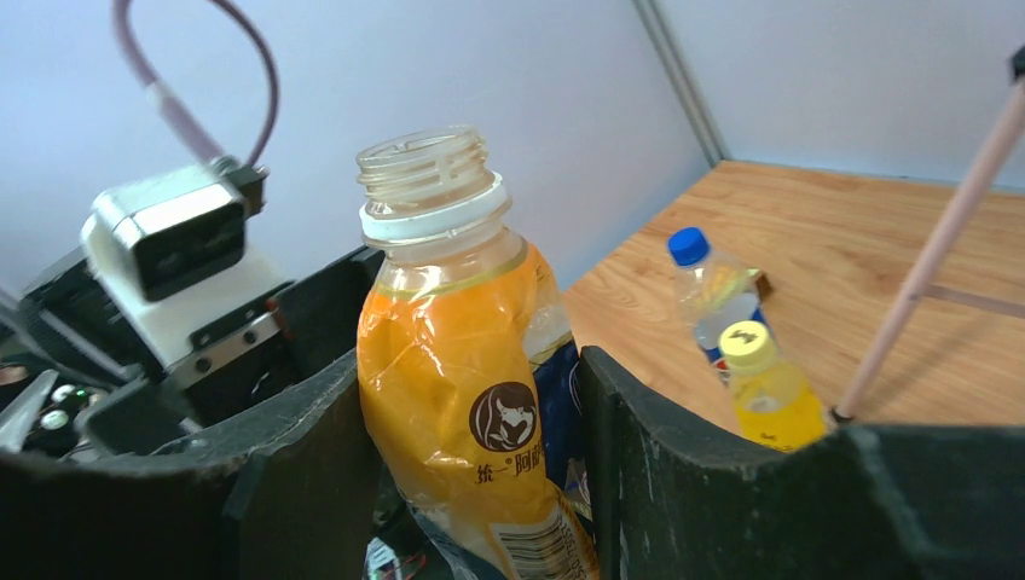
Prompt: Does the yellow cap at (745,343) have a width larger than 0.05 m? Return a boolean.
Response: false

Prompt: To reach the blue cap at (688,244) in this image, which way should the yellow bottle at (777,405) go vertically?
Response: up

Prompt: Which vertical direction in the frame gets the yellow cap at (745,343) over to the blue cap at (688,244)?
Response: up

